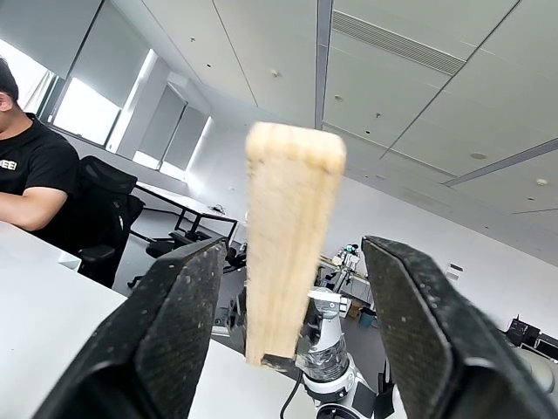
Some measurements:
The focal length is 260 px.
the spot at (x=255, y=300) vs the spot at (x=164, y=277), which is further away
=> spot at (x=255, y=300)
Depth of the spot at (x=69, y=156) from the viewer? Give it in centimeters. A rough figure will do.
=> 96
Please report the distance between the lens and the spot at (x=379, y=286). Give it in centimeters. A rough figure will do.
=> 9
What's the range from the camera to the spot at (x=44, y=144)? Give it in centimeters. A rough figure will do.
=> 92
Tell me the distance between the camera and the spot at (x=184, y=332). Give it in centimeters. A rough figure will do.
=> 7
How far into the scene is the spot at (x=180, y=366), counting from the camera? Give it in centimeters. A rough figure will do.
=> 7
